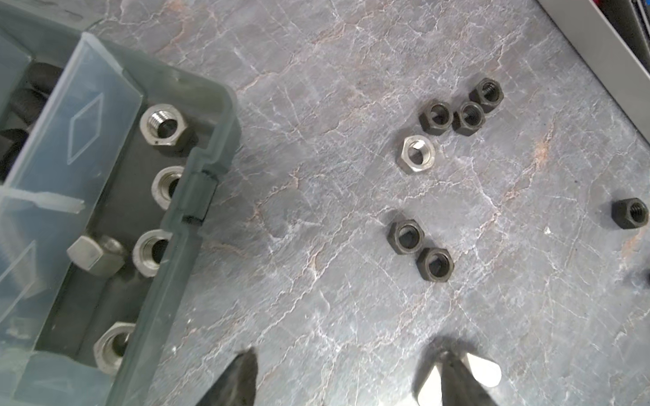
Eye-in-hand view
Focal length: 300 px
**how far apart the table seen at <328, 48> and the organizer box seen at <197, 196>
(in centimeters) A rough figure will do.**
Somewhere around 14cm.

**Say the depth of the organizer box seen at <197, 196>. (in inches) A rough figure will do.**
Depth: 6in.

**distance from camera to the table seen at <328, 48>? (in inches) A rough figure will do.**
About 9in.

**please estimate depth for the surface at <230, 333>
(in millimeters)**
That's 186mm.

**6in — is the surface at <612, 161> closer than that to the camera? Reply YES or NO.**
NO.

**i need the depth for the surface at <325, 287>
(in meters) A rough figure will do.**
0.19m or so.

